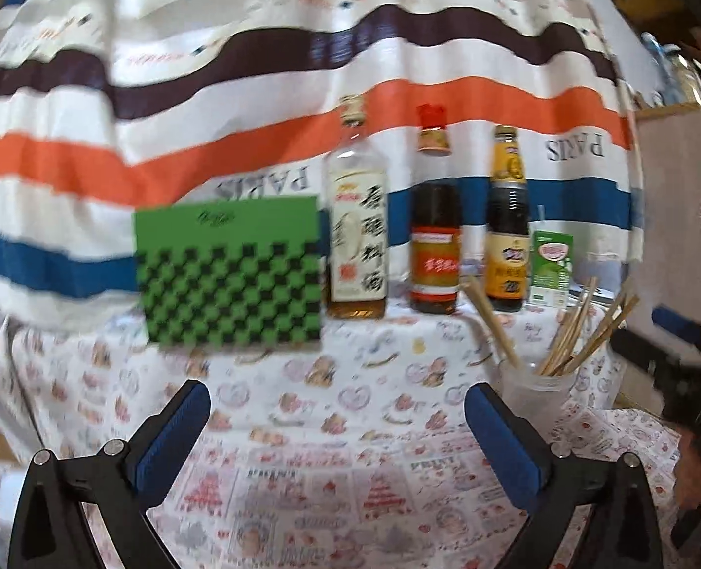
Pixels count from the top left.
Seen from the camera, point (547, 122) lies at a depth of 35 cm.
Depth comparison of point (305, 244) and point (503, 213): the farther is point (503, 213).
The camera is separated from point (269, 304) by 26 cm.
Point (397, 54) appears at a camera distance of 30 cm.
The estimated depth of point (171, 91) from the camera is 27 cm.
